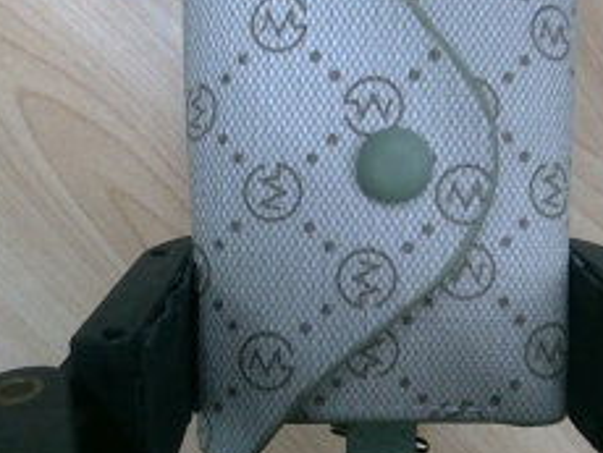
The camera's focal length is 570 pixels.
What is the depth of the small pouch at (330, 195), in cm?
8.3
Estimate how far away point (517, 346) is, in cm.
8.4
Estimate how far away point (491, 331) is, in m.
0.083
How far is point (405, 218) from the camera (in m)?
0.081
